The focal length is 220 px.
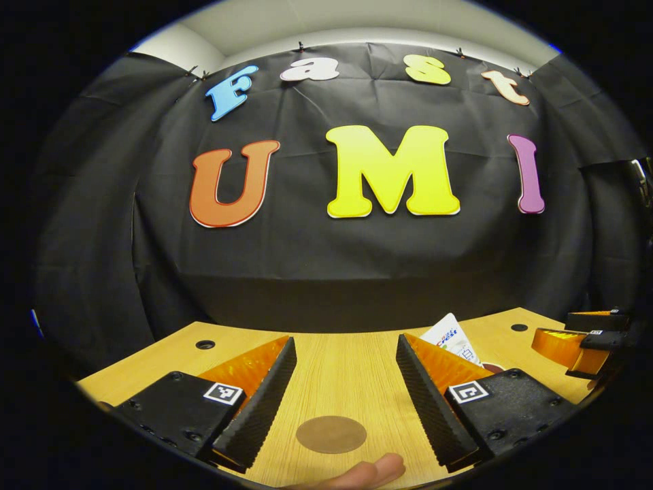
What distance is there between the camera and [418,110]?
0.52 meters

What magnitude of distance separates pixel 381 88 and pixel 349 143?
0.31m

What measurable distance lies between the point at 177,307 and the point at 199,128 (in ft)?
2.23

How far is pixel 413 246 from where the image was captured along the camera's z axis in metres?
0.51

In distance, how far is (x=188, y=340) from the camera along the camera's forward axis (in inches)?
16.53

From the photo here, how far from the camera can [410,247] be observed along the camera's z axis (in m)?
0.51

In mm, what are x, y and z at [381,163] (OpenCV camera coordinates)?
(138, -242, 519)

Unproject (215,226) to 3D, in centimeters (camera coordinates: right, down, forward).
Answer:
(-30.1, -5.8, 53.6)

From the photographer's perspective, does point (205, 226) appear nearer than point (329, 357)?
No

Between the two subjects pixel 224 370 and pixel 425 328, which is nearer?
pixel 224 370

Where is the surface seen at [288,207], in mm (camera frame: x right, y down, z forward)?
(-98, -108, 536)

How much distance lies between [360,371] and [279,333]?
274 mm

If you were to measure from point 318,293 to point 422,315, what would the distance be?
287 millimetres

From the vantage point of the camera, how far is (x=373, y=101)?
53.2 cm

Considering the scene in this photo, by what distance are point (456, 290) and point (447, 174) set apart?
0.36 m

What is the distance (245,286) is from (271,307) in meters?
0.09

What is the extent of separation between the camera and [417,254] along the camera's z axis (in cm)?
50.7

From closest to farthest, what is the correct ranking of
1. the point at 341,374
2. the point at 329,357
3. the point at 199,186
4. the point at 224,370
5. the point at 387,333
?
the point at 224,370 < the point at 341,374 < the point at 329,357 < the point at 387,333 < the point at 199,186

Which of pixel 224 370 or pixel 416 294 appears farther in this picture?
pixel 416 294

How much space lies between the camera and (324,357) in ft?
1.28

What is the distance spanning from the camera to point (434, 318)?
0.51m

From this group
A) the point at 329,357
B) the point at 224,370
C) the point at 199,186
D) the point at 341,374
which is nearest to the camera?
the point at 224,370

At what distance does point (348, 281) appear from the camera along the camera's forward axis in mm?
518
